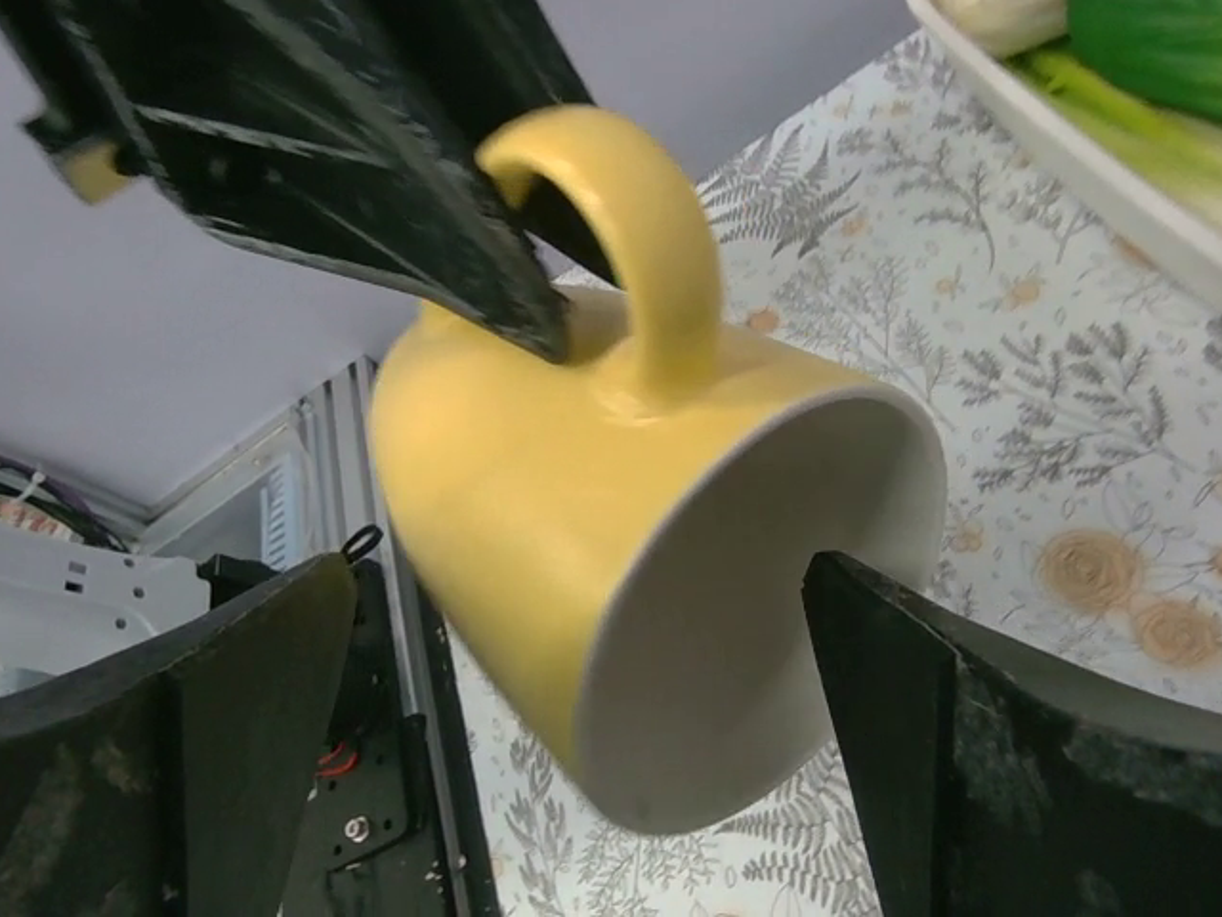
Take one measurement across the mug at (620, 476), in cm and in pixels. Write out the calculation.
Actual size ≈ 6.3 cm
Endpoints: (461, 637), (760, 336)
Size in pixels = √((760 - 461)² + (637 - 336)²) = 424 px
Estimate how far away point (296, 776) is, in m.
0.121
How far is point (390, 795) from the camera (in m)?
0.492
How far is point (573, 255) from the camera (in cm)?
12.8
